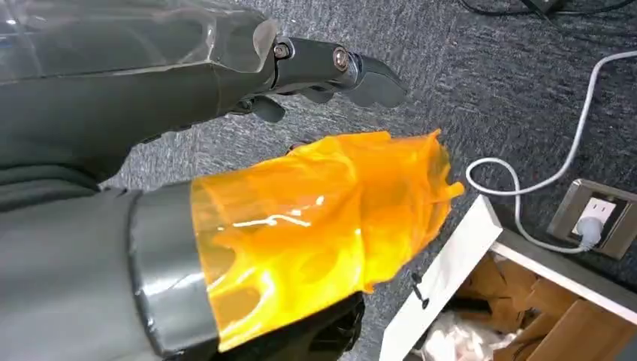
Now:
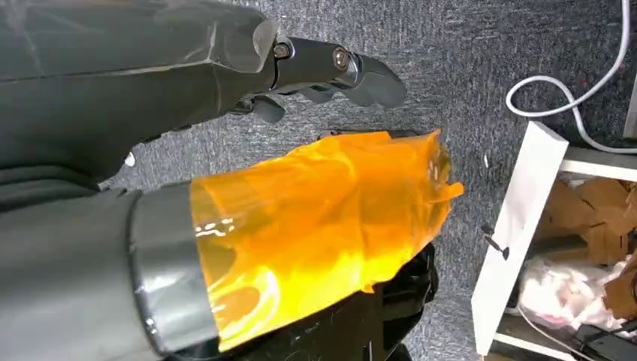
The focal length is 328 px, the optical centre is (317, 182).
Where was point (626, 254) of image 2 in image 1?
[518, 328]
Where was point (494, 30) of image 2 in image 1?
[475, 106]
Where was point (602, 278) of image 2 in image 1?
[494, 343]
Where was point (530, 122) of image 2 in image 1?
[480, 195]
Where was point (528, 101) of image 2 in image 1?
[483, 177]
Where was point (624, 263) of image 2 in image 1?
[514, 336]
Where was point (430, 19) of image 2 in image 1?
[425, 75]
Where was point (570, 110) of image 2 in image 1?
[514, 196]
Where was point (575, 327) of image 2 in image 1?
out of view
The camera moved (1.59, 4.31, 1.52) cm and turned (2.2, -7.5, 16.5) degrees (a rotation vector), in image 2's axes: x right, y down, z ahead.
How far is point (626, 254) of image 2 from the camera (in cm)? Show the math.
In image 1: (518, 328)
Lens distortion: small
Without the rotation = (518, 328) rotated by (-2.2, 7.5, -16.5) degrees = (627, 282)
Shift in y = 282 − 254 = 28 px
Pixels from centre = 282 − 182 = 100 px
Depth = (focal length × move down − pixels from centre × move ahead) ÷ shift = (328 × 4.31 − 100 × 1.52) ÷ 28 = (1413.68 − 152) ÷ 28 = 1261.68 ÷ 28 = 45.1 cm
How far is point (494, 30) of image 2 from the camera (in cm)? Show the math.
In image 1: (475, 106)
Lens distortion: small
Without the rotation = (475, 106) rotated by (-2.2, 7.5, -16.5) degrees = (500, 64)
Shift in y = 64 − 30 = 34 px
Pixels from centre = 64 − 182 = -118 px
Depth = (focal length × move down − pixels from centre × move ahead) ÷ shift = (328 × 4.31 − (-118) × 1.52) ÷ 34 = (1413.68 − (-179.36)) ÷ 34 = 1593.04 ÷ 34 = 46.9 cm
